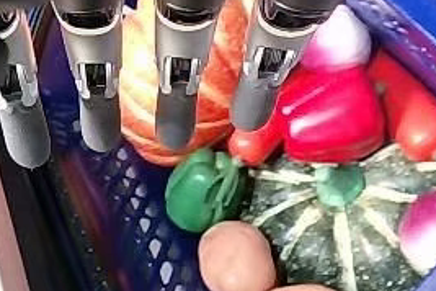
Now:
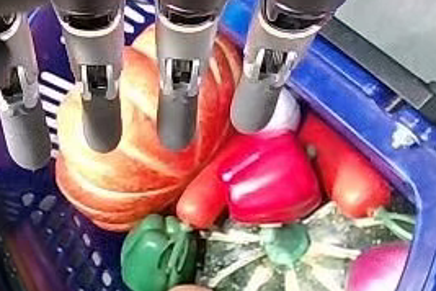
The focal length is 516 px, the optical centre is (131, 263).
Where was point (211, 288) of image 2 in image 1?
[256, 227]
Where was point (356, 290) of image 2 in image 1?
[411, 234]
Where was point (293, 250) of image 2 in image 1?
[346, 192]
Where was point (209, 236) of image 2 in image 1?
[259, 174]
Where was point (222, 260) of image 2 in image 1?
[270, 200]
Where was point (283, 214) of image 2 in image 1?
[341, 153]
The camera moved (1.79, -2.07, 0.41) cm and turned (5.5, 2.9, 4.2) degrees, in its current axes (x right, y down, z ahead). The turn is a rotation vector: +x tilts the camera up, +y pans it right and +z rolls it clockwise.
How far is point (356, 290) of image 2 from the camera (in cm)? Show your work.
Same point in image 1: (411, 234)
Lens distortion: small
Corrected for the turn = (411, 234) rotated by (-5.5, -2.9, -4.2) degrees = (376, 265)
Parallax in y = 265 - 290 = -25 px
Pixels from centre = 265 - 263 = 2 px
Depth = (focal length · move down - pixels from centre · move ahead) / parallax = (516 · (-2.07) - 2 · 0.41) / (-25) = (-1068.12 - 0.82) / (-25) = -1068.94 / (-25) = 42.8 cm
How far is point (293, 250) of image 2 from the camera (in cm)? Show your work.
Same point in image 1: (346, 192)
Lens distortion: small
Corrected for the turn = (346, 192) rotated by (-5.5, -2.9, -4.2) degrees = (310, 229)
Parallax in y = 229 - 250 = -21 px
Pixels from centre = 229 - 263 = -34 px
Depth = (focal length · move down - pixels from centre · move ahead) / parallax = (516 · (-2.07) - (-34) · 0.41) / (-21) = (-1068.12 - (-13.94)) / (-21) = -1054.18 / (-21) = 50.2 cm
